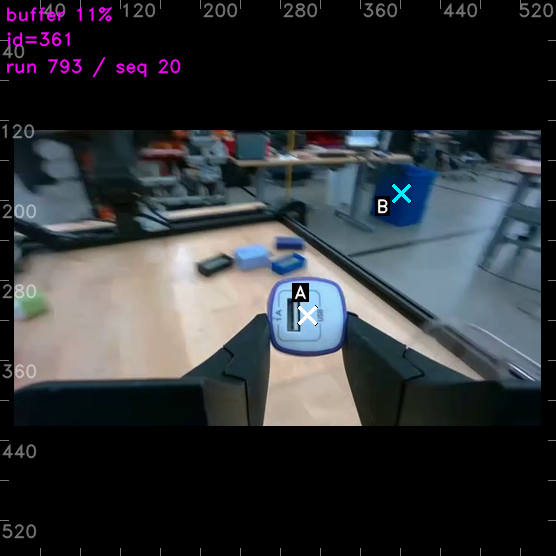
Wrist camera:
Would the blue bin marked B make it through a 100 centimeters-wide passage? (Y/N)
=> Y.
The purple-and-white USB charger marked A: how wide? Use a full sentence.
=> To fit around the purple-and-white USB charger marked A, the fingers should spread 3 centimeters.
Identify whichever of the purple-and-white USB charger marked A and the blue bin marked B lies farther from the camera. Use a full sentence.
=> Of the purple-and-white USB charger marked A and the blue bin marked B, the one farther from the camera is the blue bin.
